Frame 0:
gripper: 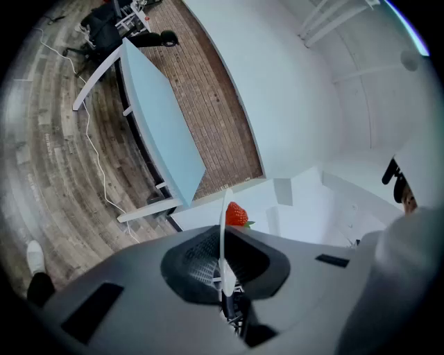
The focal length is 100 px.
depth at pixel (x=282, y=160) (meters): 1.153
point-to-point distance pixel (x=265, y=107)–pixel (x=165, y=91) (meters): 1.010
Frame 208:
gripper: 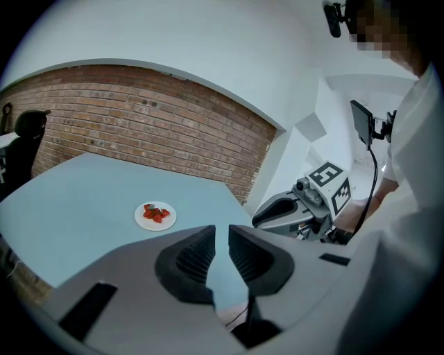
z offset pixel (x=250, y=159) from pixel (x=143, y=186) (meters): 0.503
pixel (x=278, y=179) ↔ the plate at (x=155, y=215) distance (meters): 0.973
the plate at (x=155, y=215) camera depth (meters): 0.319
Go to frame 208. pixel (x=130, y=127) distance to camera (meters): 0.537
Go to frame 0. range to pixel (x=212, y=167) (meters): 1.309
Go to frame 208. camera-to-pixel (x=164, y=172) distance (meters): 0.699
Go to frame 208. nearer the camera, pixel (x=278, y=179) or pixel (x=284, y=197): pixel (x=284, y=197)
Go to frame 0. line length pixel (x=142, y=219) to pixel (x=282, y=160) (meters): 1.806
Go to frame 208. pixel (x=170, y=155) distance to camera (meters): 0.713
